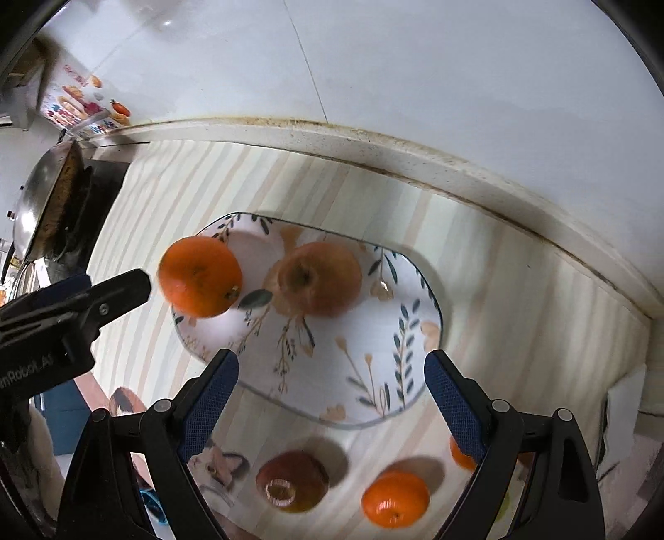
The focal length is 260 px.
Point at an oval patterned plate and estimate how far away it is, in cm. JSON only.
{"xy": [351, 370], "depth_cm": 21.1}
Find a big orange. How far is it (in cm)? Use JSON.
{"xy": [199, 274], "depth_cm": 18.6}
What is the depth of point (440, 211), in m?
0.231
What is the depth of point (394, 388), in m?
0.192
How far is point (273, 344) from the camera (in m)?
0.230
